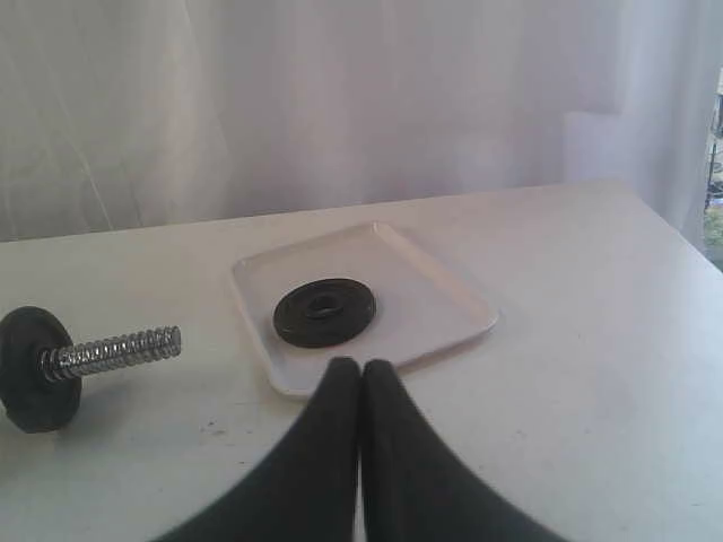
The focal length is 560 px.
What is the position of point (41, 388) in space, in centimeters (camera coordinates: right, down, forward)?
(-23.4, 10.4, 41.3)

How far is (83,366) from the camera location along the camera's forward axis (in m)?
0.428

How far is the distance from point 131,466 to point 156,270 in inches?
13.00

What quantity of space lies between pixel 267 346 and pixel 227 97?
39.5 cm

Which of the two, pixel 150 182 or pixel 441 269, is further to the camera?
pixel 150 182

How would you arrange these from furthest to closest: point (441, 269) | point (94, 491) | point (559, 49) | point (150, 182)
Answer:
point (150, 182)
point (559, 49)
point (441, 269)
point (94, 491)

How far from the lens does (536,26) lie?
68.0cm

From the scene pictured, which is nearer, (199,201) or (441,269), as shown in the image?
(441,269)

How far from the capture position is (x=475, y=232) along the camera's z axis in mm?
655

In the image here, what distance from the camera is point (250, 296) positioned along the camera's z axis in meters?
0.591

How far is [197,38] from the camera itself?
2.351 feet

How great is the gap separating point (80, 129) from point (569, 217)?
66.9cm

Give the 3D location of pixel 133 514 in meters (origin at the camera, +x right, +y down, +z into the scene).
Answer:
(-0.145, 0.171, 0.360)

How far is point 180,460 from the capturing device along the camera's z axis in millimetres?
396

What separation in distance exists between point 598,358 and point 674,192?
444 millimetres

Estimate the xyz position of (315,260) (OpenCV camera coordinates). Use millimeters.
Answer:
(-51, 16, 647)

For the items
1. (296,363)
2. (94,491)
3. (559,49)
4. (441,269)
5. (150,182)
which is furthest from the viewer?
(150,182)

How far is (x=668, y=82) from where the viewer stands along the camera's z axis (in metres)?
0.696

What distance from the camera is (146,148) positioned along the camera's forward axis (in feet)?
2.629

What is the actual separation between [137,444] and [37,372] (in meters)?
0.090

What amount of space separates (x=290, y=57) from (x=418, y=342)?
429 mm

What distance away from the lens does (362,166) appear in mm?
790
